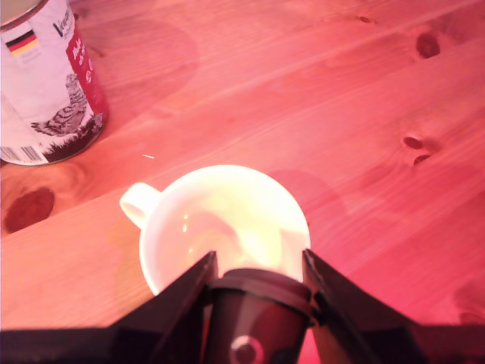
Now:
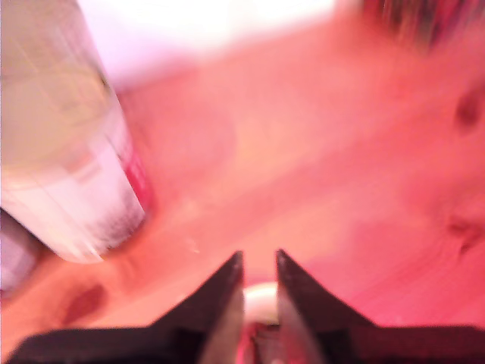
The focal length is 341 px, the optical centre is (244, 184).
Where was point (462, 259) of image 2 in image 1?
[416, 169]
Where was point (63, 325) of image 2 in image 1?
[3, 224]
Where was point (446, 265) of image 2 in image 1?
[400, 175]
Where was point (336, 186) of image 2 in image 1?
[298, 102]
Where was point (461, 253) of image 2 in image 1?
[415, 164]
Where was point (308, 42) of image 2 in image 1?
out of view
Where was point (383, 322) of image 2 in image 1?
[335, 224]
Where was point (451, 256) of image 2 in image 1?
[405, 167]
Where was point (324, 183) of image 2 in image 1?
[286, 98]
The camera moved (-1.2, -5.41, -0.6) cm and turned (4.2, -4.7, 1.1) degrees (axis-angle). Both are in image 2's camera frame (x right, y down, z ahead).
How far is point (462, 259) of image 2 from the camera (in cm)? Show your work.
Same point in image 1: (416, 169)
Lens distortion: small
With the camera's turn undone = (416, 169) rotated by (-4.2, 4.7, -1.1) degrees = (452, 190)
Parallax in y = 190 − 259 = -69 px
Pixels from centre = 190 − 184 = 6 px
Depth = (focal length × move down − pixels from centre × move ahead) / parallax = (341 × (-5.41) − 6 × (-0.6)) / (-69) = (-1844.81 − (-3.6)) / (-69) = -1841.21 / (-69) = 26.7 cm
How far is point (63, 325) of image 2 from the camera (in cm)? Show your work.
Same point in image 1: (3, 224)
Lens distortion: small
With the camera's turn undone = (3, 224) rotated by (-4.2, 4.7, -1.1) degrees = (41, 251)
Parallax in y = 251 − 325 = -74 px
Pixels from centre = 251 − 184 = 67 px
Depth = (focal length × move down − pixels from centre × move ahead) / parallax = (341 × (-5.41) − 67 × (-0.6)) / (-74) = (-1844.81 − (-40.2)) / (-74) = -1804.61 / (-74) = 24.4 cm
